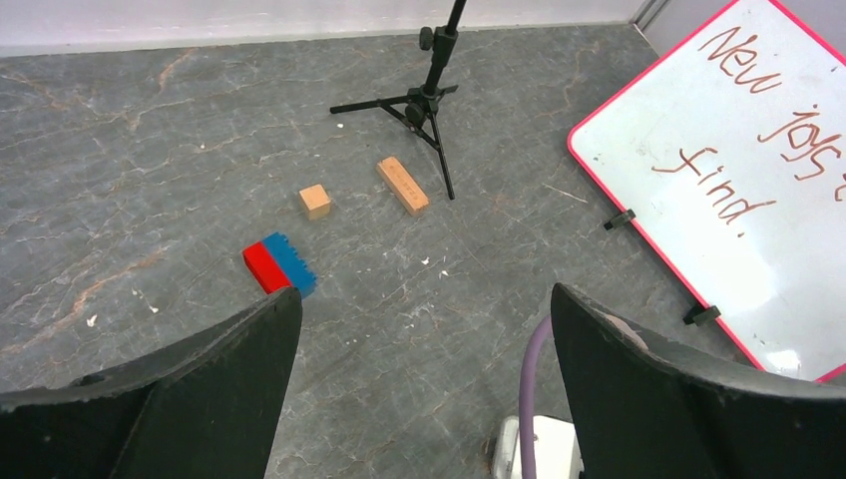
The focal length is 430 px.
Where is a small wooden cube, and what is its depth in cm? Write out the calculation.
Location: (312, 195)
Endpoints: (310, 186), (322, 217)
Size in the image = √((322 − 310)² + (217 − 186)²) = 33 px
True size ≈ 3.5 cm
Depth = focal length × true size / size in the image = 430 × 3.5 / 33 = 45.6 cm
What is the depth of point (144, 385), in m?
0.068
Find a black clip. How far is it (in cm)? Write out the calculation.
Location: (627, 215)
Endpoints: (605, 227), (633, 213)
Size in the image = √((633 − 605)² + (227 − 213)²) = 31 px
True size ≈ 4.0 cm
Depth = focal length × true size / size in the image = 430 × 4.0 / 31 = 55.5 cm
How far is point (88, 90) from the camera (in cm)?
46.6
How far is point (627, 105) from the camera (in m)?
0.575
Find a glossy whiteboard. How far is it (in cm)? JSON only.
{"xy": [709, 149], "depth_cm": 54.1}
